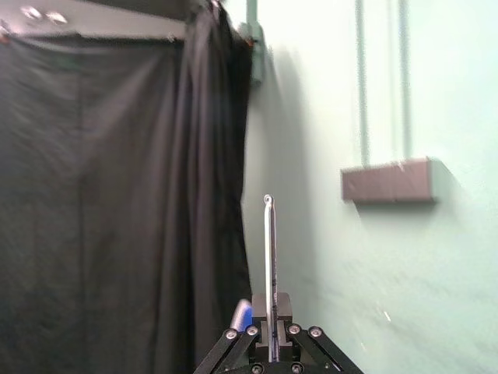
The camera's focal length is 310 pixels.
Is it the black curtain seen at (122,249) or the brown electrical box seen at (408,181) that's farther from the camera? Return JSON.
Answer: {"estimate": "black curtain"}
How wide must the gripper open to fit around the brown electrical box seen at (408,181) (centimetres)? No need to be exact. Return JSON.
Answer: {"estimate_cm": 9}
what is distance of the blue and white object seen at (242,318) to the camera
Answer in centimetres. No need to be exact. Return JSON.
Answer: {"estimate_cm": 60}
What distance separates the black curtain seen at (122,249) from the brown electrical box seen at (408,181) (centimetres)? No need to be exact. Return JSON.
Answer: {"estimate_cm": 105}
